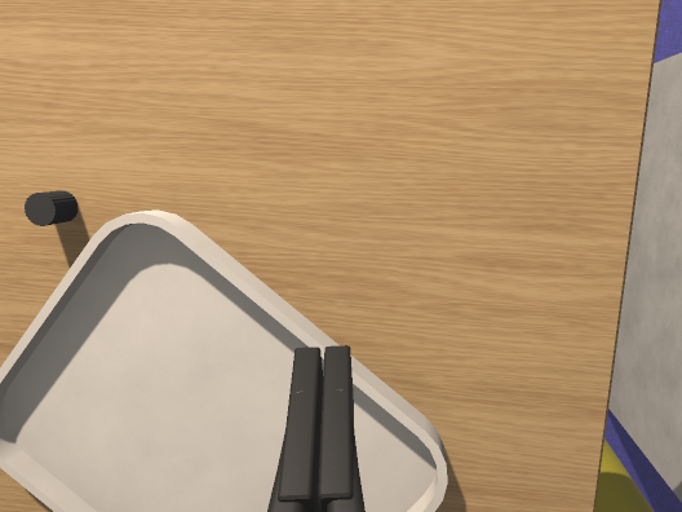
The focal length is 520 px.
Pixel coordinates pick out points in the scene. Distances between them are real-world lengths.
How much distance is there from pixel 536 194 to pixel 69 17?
26.8cm

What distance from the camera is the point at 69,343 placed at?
317 millimetres

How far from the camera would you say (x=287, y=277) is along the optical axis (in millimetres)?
294

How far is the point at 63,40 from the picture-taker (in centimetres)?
28.7

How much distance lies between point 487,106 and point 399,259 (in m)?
0.09

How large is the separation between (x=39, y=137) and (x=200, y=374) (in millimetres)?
163

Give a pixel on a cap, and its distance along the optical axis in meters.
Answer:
(51, 207), 0.285 meters

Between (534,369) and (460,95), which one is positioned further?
(534,369)

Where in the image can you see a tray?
(182, 401)

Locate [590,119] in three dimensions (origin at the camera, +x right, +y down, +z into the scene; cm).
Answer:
(12.5, -6.8, 25.6)

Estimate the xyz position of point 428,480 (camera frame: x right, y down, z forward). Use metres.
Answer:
(0.050, 0.128, 0.301)

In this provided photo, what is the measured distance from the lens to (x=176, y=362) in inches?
12.20

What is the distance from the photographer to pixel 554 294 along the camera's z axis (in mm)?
275

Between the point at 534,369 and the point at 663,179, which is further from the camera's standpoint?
the point at 663,179

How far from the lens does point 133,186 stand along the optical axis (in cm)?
29.7

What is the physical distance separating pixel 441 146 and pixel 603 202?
88 mm

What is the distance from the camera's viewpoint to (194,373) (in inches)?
12.18

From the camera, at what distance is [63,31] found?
0.29 m
